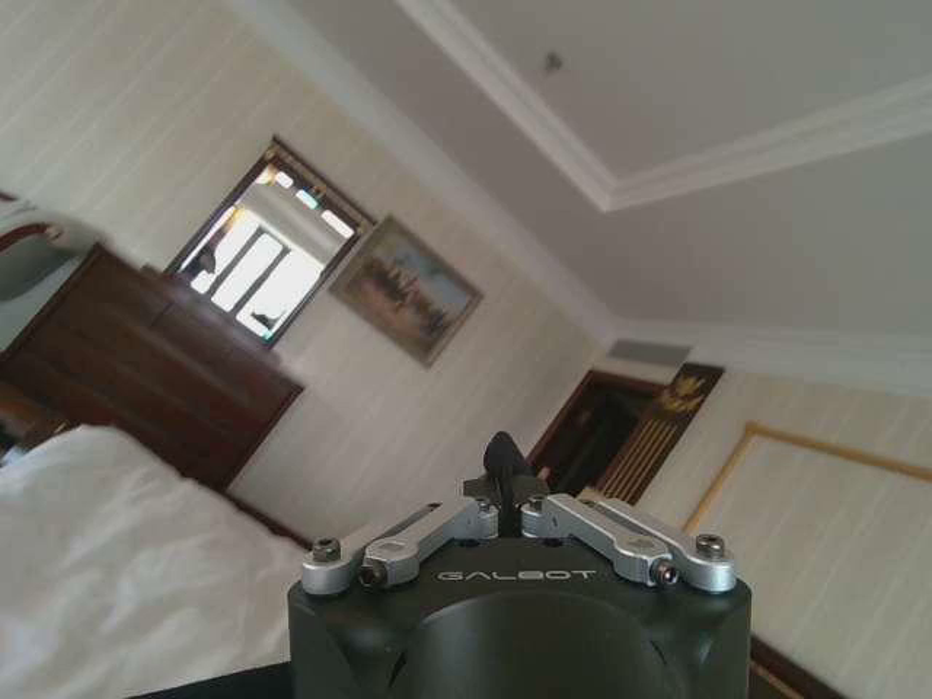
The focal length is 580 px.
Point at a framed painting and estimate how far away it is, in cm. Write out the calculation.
Location: (396, 283)
Opposite edges: (359, 252), (457, 329)
Size in the image = √((457 - 359)² + (329 - 252)²) = 125 px
Real size ≈ 77.0 cm
Depth = focal length · real size / size in the image = 580 · 77.0 / 125 = 357.3 cm
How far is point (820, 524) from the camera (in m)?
2.07
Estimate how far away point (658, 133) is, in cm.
232.0
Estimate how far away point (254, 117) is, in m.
3.14
